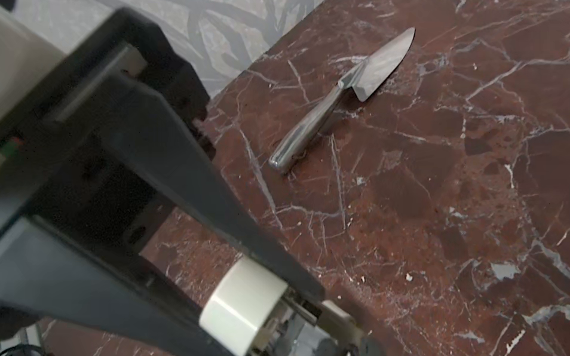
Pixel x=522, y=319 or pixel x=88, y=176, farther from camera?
pixel x=522, y=319
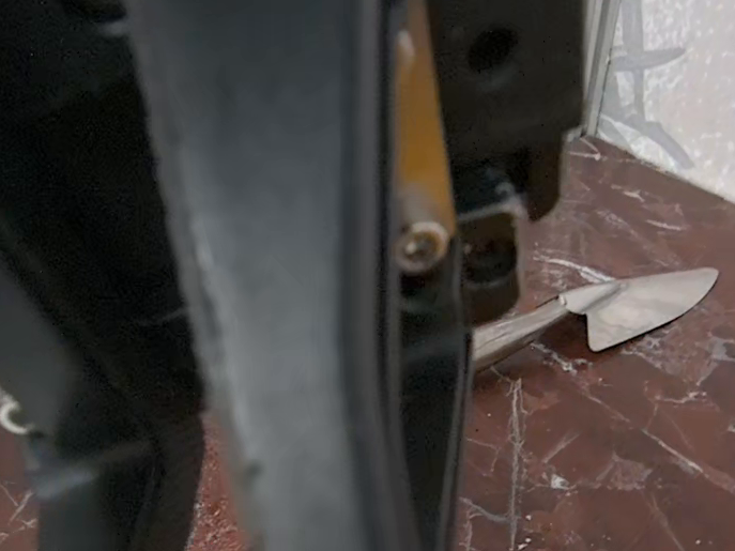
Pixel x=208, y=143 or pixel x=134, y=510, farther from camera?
pixel x=134, y=510
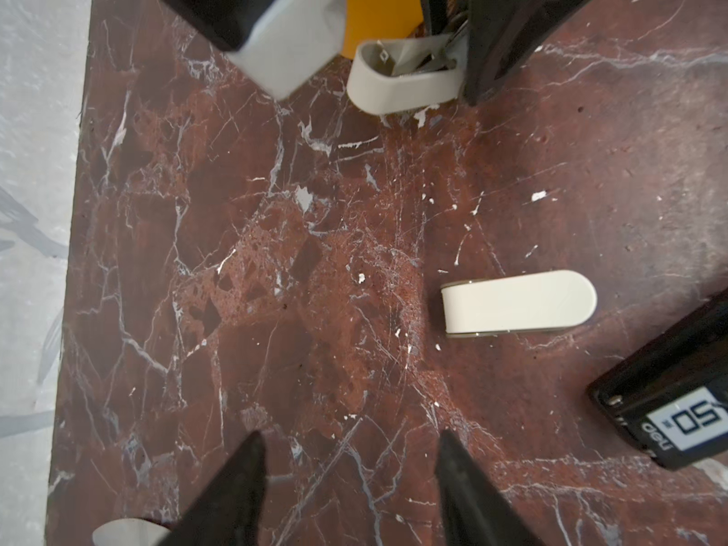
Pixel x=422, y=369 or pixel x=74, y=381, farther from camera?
pixel x=74, y=381
